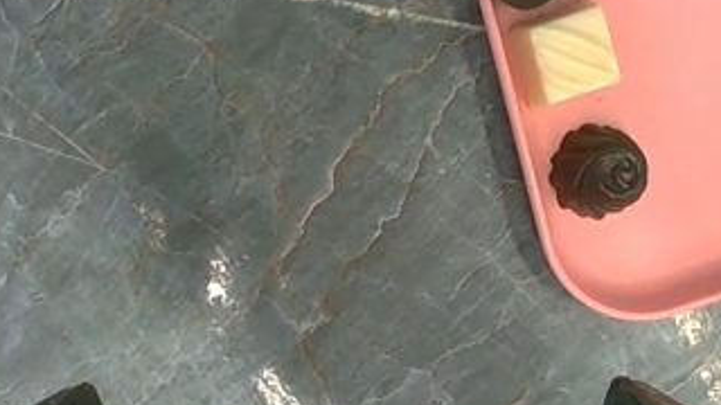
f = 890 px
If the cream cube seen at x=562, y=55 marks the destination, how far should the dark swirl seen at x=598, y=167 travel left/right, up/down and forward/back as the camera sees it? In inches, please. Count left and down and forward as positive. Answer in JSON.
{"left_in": 0.5, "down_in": -1.2, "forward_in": -0.3}
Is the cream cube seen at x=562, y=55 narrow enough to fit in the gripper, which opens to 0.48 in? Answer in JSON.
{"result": false}
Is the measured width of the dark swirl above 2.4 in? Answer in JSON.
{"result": false}
